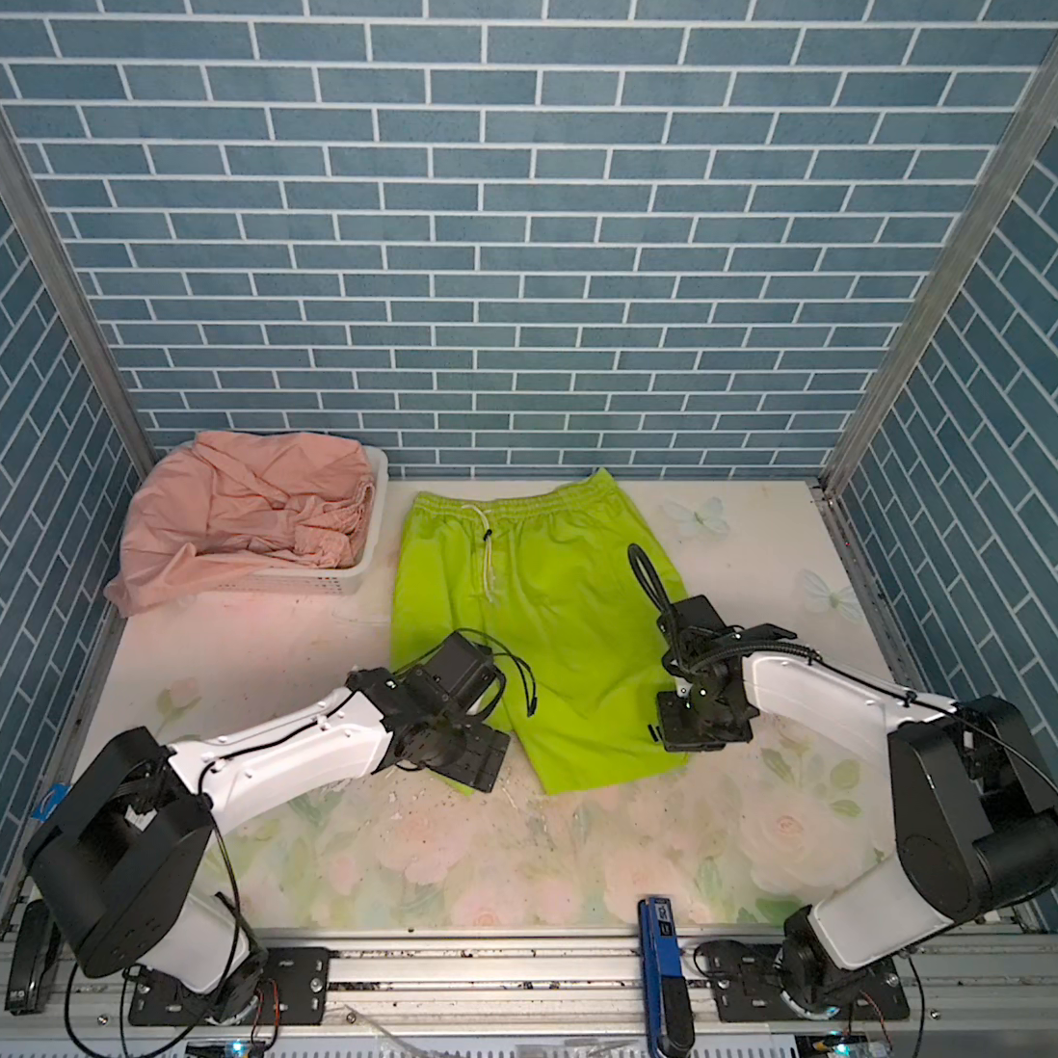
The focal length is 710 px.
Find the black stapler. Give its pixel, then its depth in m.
(35, 955), 0.737 m
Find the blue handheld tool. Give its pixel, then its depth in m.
(671, 1029), 0.684 m
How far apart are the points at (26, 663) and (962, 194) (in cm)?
134.8
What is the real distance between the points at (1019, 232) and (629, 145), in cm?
49.1
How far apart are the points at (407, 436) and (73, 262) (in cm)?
54.1
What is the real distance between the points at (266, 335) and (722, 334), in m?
0.685
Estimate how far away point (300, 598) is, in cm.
108.6
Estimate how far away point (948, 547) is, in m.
0.991
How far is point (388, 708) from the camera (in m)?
0.612
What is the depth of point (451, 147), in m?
0.860
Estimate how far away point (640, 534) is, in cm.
114.3
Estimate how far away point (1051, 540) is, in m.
0.806
